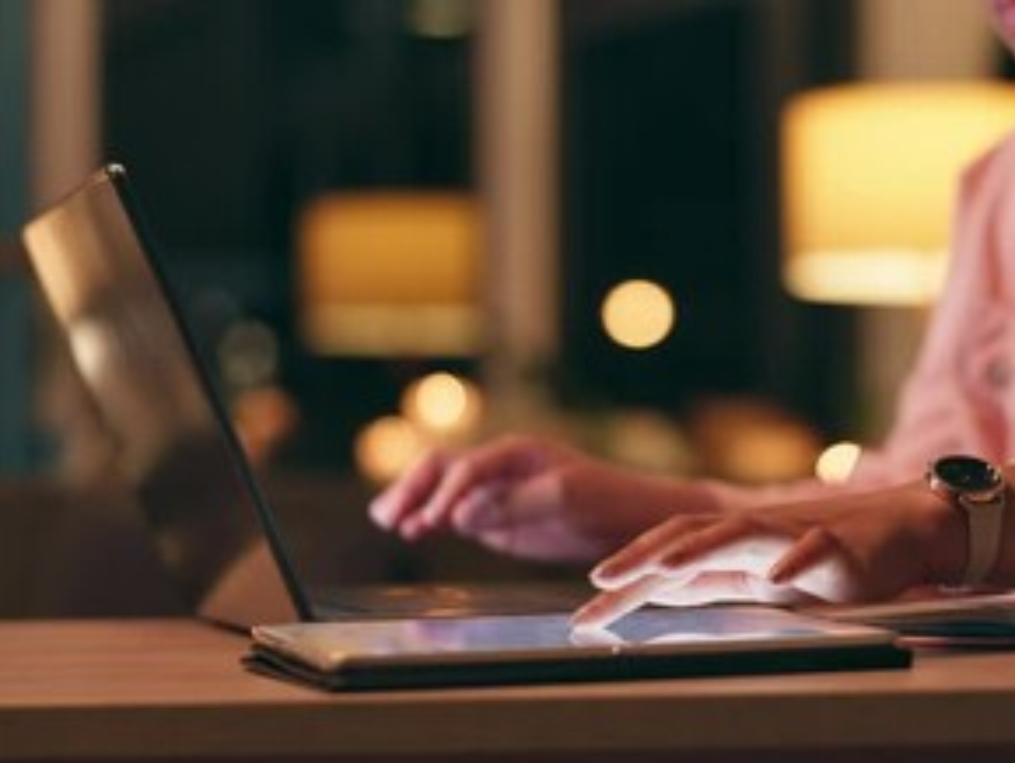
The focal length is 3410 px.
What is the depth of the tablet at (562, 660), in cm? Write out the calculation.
Edges: (244, 660), (892, 635)
Physical size ≈ 26.3 cm
Size in pixels = √((892 − 244)² + (660 − 635)²) = 648 px
Distance from the camera = focal length × physical size ÷ size in pixels = 3410 × 26.3 ÷ 648 = 138.4 cm
